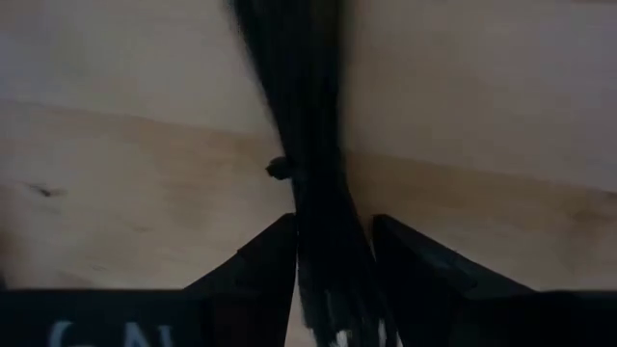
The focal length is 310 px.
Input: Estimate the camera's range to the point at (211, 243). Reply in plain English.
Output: It's about 0.144 m away.
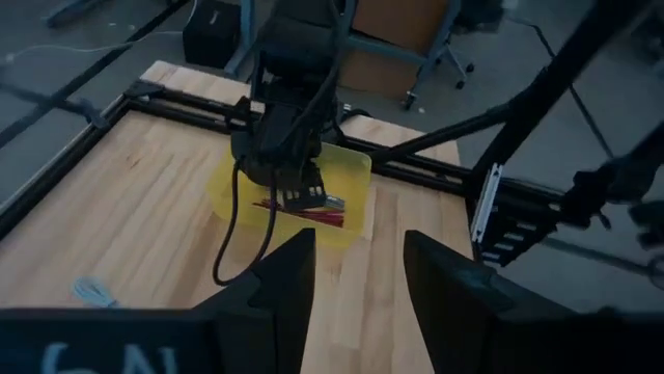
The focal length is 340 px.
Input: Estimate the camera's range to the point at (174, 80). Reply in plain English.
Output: It's about 0.765 m away.
